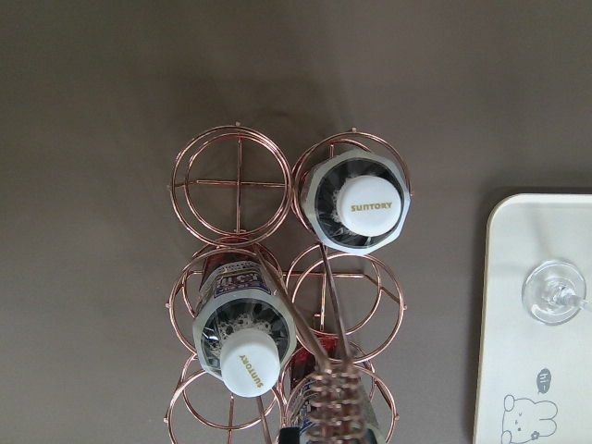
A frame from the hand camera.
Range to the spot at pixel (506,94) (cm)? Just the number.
42.7

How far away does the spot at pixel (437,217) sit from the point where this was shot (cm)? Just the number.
43.6

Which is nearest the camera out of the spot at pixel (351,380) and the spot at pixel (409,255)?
spot at pixel (351,380)

